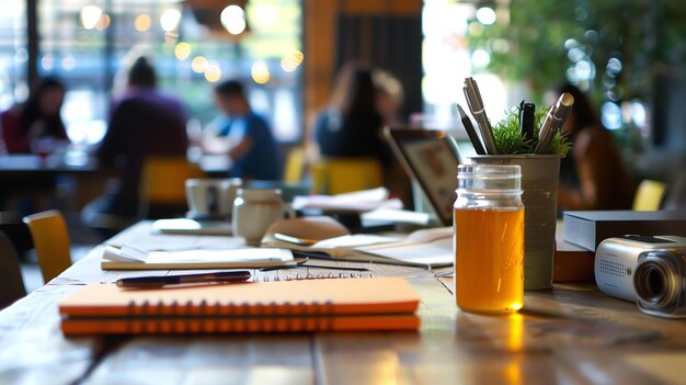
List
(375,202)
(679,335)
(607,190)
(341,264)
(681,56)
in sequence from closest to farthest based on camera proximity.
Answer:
(679,335) → (341,264) → (375,202) → (607,190) → (681,56)

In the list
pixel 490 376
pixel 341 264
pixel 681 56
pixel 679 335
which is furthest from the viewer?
pixel 681 56

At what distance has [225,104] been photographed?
5758 mm

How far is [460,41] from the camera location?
745cm

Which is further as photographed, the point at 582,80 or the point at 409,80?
the point at 409,80

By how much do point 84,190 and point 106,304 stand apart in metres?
6.64

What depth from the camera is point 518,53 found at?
6535 millimetres

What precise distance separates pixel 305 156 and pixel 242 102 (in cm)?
56

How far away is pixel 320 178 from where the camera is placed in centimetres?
467

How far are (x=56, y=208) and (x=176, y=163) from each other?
9.83 feet

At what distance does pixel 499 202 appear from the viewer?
99cm

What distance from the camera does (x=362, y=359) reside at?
30.9 inches

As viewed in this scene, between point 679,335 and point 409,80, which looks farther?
point 409,80

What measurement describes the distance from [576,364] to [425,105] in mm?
6778

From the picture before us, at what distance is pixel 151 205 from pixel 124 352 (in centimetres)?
345

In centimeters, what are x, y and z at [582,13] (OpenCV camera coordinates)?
(170, -127, 600)

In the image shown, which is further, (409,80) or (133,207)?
(409,80)

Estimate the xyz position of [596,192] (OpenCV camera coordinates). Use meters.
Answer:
(1.08, 0.00, 3.60)

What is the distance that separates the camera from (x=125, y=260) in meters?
1.35

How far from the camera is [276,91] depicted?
7414 mm

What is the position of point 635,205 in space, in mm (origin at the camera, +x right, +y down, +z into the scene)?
(943, 42, 2727)

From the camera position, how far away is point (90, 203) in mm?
7207

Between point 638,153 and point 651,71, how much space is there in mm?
560
